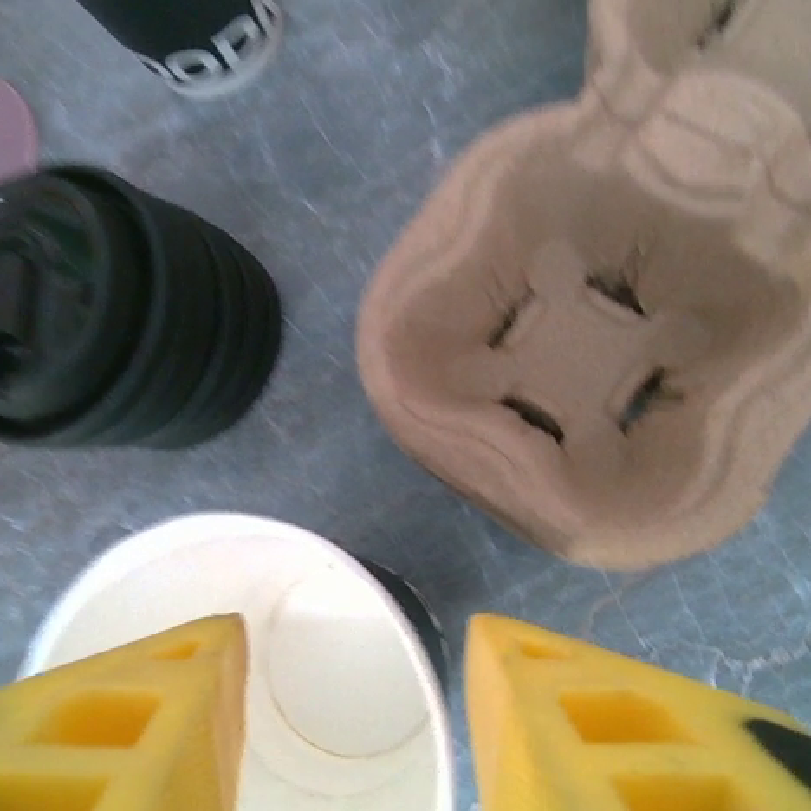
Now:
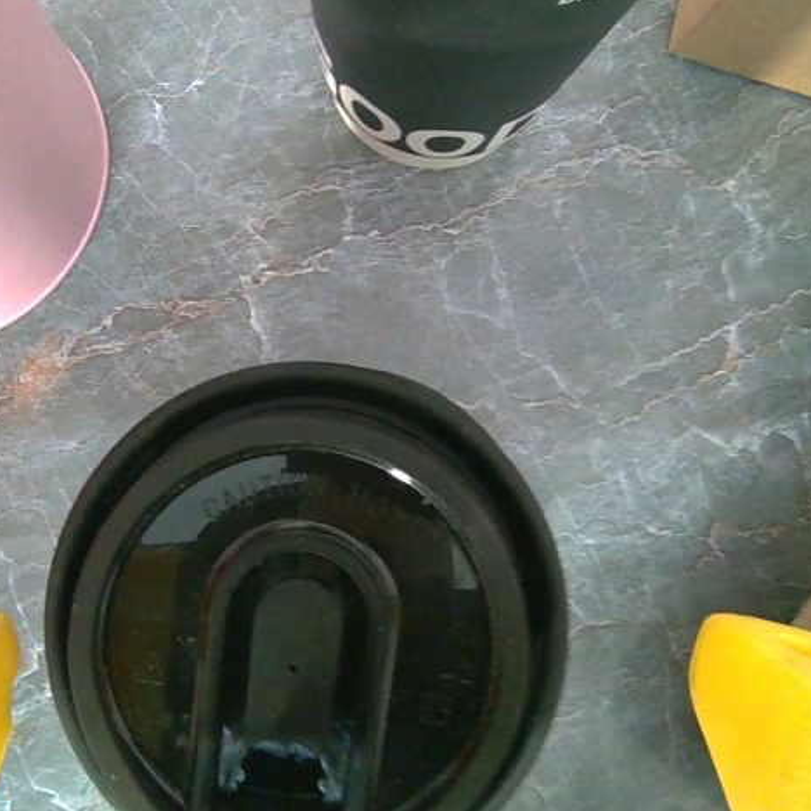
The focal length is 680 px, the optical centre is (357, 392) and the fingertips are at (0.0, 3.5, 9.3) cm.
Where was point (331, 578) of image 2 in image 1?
[19, 249]
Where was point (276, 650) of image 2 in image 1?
out of view
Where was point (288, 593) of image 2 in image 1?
[0, 258]
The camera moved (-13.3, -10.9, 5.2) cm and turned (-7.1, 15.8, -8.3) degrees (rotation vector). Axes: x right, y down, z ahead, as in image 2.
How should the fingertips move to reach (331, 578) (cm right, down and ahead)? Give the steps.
In image 1: (19, 249)
Lens distortion: small
Without the rotation = (19, 249) rotated by (7.1, -15.8, 8.3) degrees = (-243, 41)
Parallax in x = -243 - 331 = -574 px
Pixels from centre = -243 - 357 = -600 px
Depth = (focal length * move right - pixels from centre * move ahead) / parallax = (680 * (-13.3) - (-600) * 5.2) / (-574) = (-9044 - (-3120)) / (-574) = -5924 / (-574) = 10.3 cm
Right of the camera = (x - centre x) * depth / focal length = (331 - 357) * 10.3 / 680 = -0.4 cm
Down from the camera = (y - centre y) * depth / focal length = (578 - 392) * 10.3 / 680 = 2.8 cm
Offset = (right, down, depth) - fingertips = (-0.4, 2.8, 10.3) - (0.0, 3.5, 9.3) = (-0.4, -0.7, 1.0) cm
Between the fingers? maybe
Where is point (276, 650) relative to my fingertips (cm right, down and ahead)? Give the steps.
In image 1: out of view, so can't triangulate
Depth ~ 10.1 cm
Right of the camera = (x - centre x) * depth / focal length = (276 - 357) * 10.1 / 680 = -1.2 cm
Down from the camera = (y - centre y) * depth / focal length = (650 - 392) * 10.1 / 680 = 3.8 cm
Offset = (right, down, depth) - fingertips = (-1.2, 3.8, 10.1) - (0.0, 3.5, 9.3) = (-1.2, 0.3, 0.8) cm
Between the fingers? maybe
